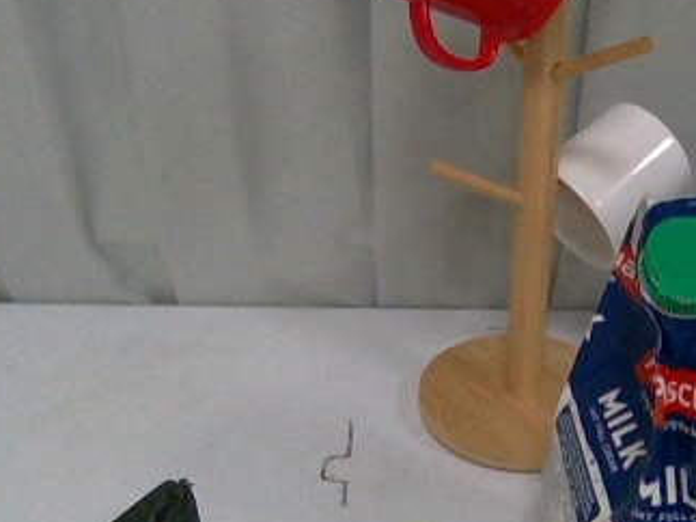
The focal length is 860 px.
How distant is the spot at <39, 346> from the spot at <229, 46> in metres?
From the spot at <229, 46> to the spot at <39, 346> it is 0.247 m.
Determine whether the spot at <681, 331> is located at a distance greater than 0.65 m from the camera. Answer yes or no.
No
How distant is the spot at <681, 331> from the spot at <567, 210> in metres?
As the crow flies, the spot at <567, 210> to the spot at <681, 331> is 0.210 m.
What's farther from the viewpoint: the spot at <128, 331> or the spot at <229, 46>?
Comparing the spot at <128, 331> with the spot at <229, 46>, the object at greater depth is the spot at <128, 331>.
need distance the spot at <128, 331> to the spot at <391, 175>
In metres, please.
The actual distance between the spot at <128, 331> and the spot at <391, 175> is close to 0.217 m.
